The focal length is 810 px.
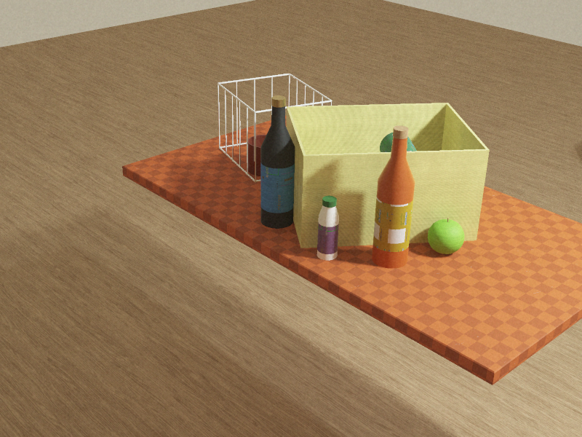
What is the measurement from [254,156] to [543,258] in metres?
0.741

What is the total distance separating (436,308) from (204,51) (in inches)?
180.82

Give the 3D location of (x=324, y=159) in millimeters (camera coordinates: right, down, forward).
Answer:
(69, -124, 1697)

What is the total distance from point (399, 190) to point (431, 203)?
169 millimetres

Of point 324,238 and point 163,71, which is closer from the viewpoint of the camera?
point 324,238

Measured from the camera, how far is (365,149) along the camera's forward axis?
202.3cm

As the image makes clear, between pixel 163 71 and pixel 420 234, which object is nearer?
pixel 420 234

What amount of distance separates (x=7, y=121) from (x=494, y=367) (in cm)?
377.8

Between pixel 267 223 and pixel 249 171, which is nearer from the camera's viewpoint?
pixel 267 223

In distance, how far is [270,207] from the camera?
6.059 feet

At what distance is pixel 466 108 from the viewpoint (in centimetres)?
490.7

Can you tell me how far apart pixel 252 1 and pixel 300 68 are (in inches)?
79.76

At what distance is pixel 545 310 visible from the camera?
1.589 meters

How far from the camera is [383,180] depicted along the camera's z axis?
64.81 inches

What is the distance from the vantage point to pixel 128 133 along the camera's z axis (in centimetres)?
443.5

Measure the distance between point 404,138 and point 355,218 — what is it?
24.0cm

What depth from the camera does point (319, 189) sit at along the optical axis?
1.728 m

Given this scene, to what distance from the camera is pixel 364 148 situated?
2022 mm

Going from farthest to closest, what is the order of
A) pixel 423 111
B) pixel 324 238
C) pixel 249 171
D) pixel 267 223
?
pixel 249 171 → pixel 423 111 → pixel 267 223 → pixel 324 238

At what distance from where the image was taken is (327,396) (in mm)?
2528

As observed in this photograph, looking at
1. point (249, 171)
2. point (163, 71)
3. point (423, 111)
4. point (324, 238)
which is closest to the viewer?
point (324, 238)

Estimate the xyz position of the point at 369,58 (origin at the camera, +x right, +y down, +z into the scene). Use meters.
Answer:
(0.557, -1.137, 5.793)

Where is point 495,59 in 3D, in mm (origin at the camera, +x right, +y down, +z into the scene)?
(1464, -1141, 5839)
